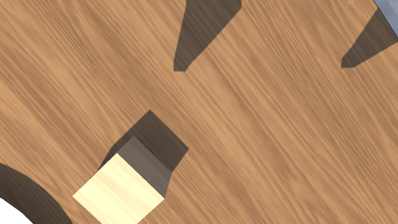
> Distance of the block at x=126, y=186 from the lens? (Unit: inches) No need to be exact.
6 inches
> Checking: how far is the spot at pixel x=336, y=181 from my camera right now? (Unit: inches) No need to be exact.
7 inches
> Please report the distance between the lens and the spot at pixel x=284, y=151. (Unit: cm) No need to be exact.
19 centimetres
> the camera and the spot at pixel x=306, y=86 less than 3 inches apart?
No
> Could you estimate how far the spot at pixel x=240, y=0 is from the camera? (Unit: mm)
170 millimetres
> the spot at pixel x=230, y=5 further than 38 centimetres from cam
No
